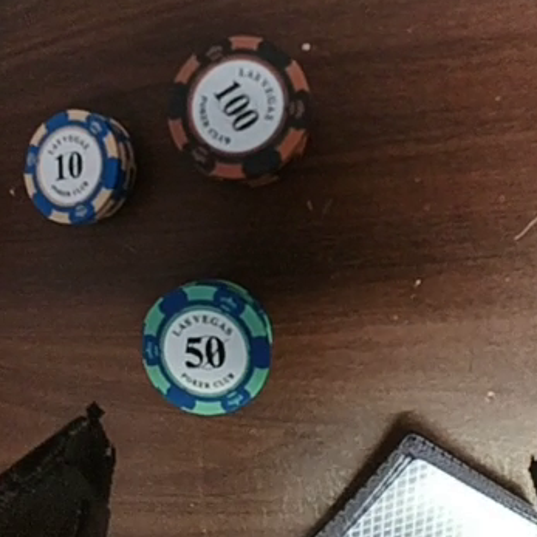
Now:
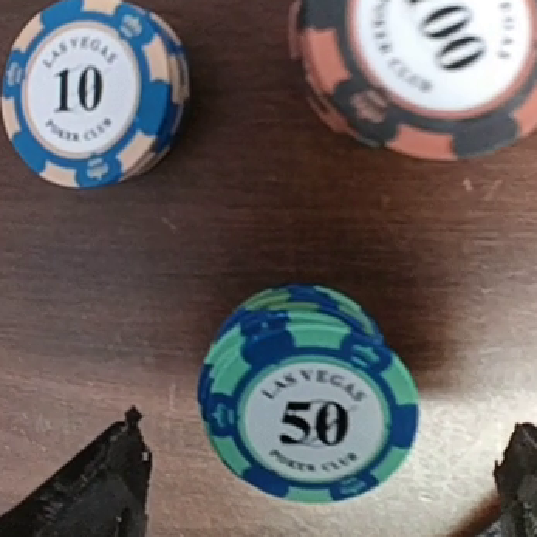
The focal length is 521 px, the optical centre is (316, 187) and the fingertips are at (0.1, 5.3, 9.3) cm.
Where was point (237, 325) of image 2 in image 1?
[163, 298]
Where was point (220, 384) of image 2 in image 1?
[149, 329]
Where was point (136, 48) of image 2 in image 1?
[99, 140]
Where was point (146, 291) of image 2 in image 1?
[118, 293]
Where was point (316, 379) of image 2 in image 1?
[202, 321]
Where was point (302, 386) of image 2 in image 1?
[195, 326]
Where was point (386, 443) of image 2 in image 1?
[250, 365]
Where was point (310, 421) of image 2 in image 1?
[202, 351]
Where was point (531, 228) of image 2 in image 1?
[359, 230]
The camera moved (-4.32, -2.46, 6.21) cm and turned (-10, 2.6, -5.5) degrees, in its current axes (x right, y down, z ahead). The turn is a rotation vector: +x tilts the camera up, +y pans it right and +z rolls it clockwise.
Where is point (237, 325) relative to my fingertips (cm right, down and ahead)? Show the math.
In image 1: (163, 298)
Lens distortion: small
Corrected for the turn = (163, 298) rotated by (10, -2.6, 5.5) degrees = (135, 190)
Parallax in y = 190 − 325 = -135 px
Pixels from centre = 190 − 187 = 3 px
Depth = (focal length × move down − pixels from centre × move ahead) ÷ parallax = (521 × (-2.46) − 3 × 6.21) ÷ (-135) = (-1281.66 − 18.63) ÷ (-135) = -1300.29 ÷ (-135) = 9.6 cm
Right of the camera = (x − centre x) × depth ÷ focal length = (237 − 316) × 9.6 ÷ 521 = -1.5 cm
Down from the camera = (y − centre y) × depth ÷ focal length = (325 − 187) × 9.6 ÷ 521 = 2.5 cm
From the fingertips = (right, down, depth) − fingertips = (-1.5, 2.5, 9.6) − (0.1, 5.3, 9.3) = (-1.6, -2.8, 0.3) cm
Between the fingers? no
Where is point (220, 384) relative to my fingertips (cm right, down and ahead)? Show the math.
In image 1: (149, 329)
Lens distortion: significant, but it mostly cancels in the depth
Corrected for the turn = (149, 329) rotated by (10, -2.6, 5.5) degrees = (119, 219)
Parallax in y = 219 − 384 = -165 px
Pixels from centre = 219 − 187 = 32 px
Depth = (focal length × move down − pixels from centre × move ahead) ÷ parallax = (521 × (-2.46) − 32 × 6.21) ÷ (-165) = (-1281.66 − 198.72) ÷ (-165) = -1480.38 ÷ (-165) = 9.0 cm
Right of the camera ≈ -1.8 cm
Down from the camera ≈ 3.6 cm
From the fingertips = (right, down, depth) − fingertips = (-1.8, 3.6, 9.0) − (0.1, 5.3, 9.3) = (-1.9, -1.7, -0.3) cm
Between the fingers? maybe
